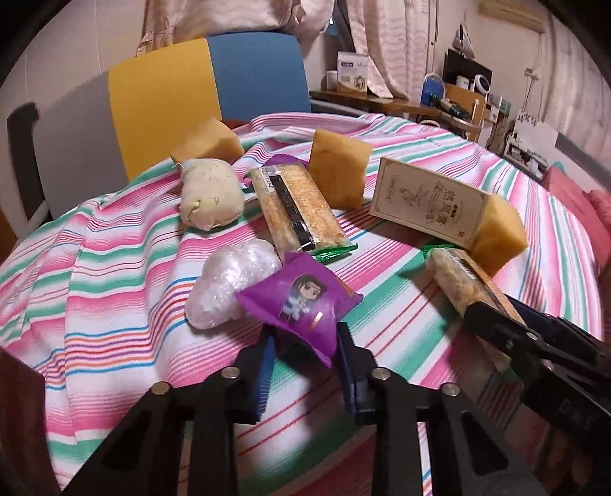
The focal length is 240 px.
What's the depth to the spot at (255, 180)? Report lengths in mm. That's 187 millimetres.
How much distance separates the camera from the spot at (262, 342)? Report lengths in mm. 99 millimetres from the camera.
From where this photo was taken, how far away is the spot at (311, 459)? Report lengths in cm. The camera is 8.2 centimetres from the spot at (311, 459).
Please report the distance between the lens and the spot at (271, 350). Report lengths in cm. Depth: 10.2 centimetres.
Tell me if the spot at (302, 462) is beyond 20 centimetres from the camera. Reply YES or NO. NO
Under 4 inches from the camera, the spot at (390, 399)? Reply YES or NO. YES
